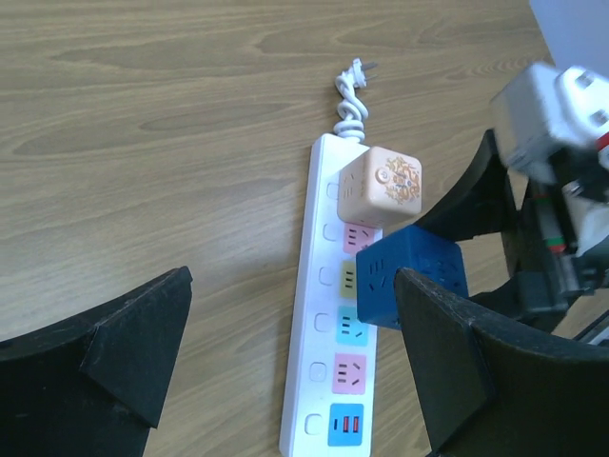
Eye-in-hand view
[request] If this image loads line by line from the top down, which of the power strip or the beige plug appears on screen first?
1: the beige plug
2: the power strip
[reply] 1
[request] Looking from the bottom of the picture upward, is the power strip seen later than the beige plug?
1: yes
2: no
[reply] 2
